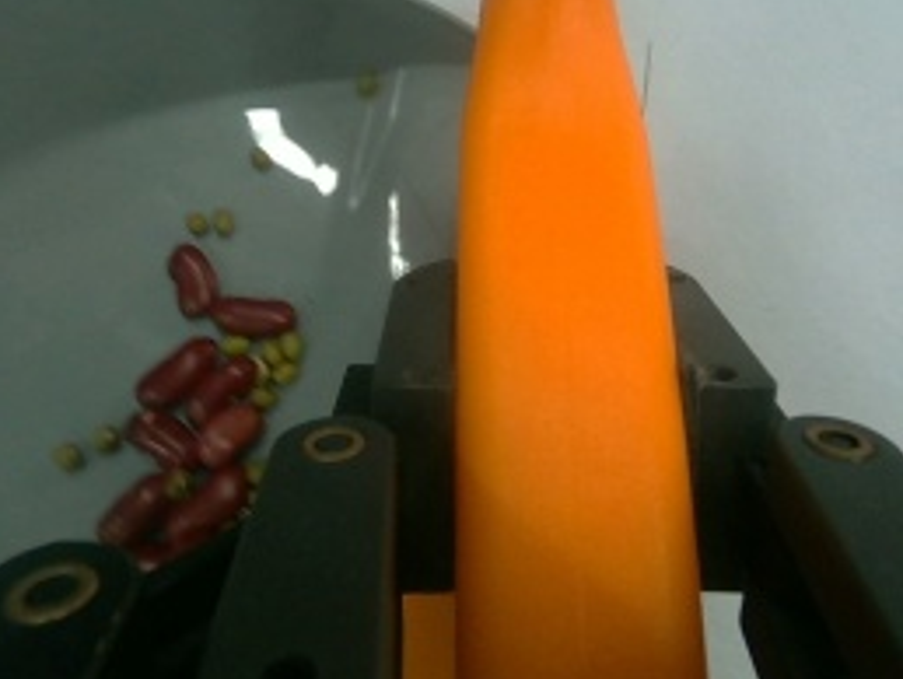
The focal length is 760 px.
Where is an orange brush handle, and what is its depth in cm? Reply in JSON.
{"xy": [579, 579], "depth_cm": 6.8}
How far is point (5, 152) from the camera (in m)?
0.162
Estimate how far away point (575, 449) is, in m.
0.073
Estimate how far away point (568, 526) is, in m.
0.070
